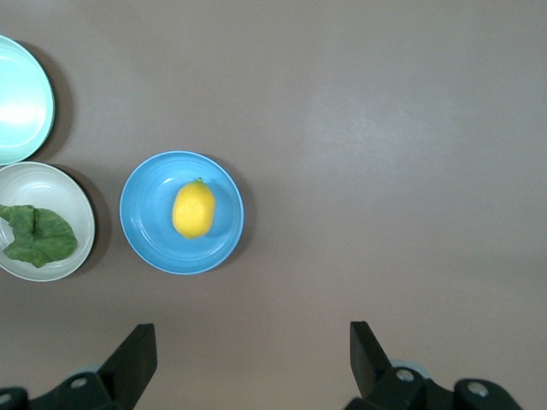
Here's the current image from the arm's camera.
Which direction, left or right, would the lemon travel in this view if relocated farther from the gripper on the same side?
left
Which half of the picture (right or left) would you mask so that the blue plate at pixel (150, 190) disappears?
left
